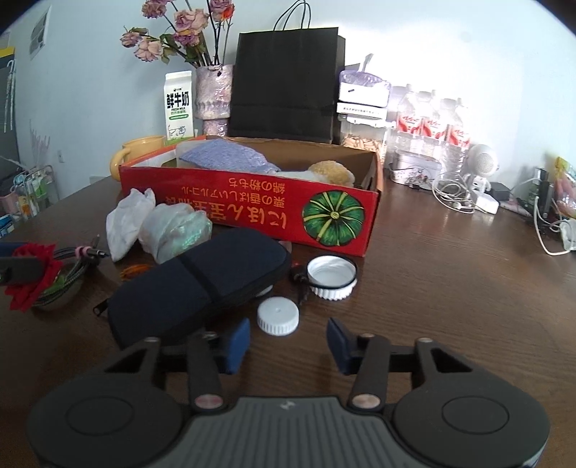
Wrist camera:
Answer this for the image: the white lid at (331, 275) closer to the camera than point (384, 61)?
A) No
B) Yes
B
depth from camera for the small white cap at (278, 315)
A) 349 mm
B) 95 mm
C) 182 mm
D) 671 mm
C
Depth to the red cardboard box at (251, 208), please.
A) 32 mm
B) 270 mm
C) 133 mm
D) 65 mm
B
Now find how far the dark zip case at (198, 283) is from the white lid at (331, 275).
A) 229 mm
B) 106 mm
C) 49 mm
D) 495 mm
B
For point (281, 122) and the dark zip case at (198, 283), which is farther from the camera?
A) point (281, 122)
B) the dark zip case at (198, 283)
A
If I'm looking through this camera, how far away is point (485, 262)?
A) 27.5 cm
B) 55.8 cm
A
